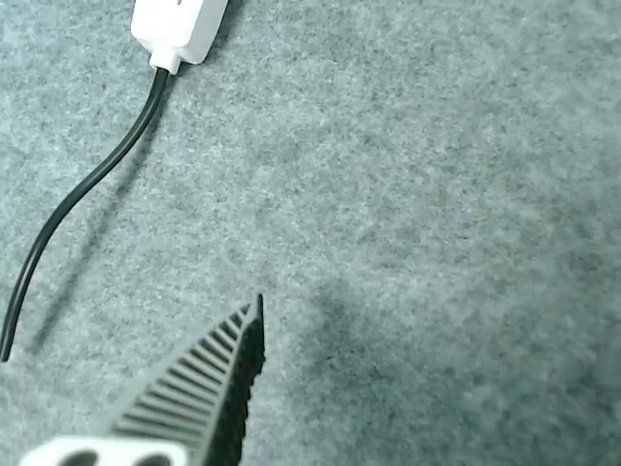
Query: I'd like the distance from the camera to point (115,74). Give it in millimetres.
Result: Approximately 194 mm.
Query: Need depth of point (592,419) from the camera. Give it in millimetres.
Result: It's about 131 mm away.
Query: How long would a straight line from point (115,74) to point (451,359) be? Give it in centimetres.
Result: 18.0 cm or so.
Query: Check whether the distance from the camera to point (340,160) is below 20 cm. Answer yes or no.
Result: yes
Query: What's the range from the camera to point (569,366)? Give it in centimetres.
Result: The depth is 13.6 cm.
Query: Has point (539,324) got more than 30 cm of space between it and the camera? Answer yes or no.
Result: no
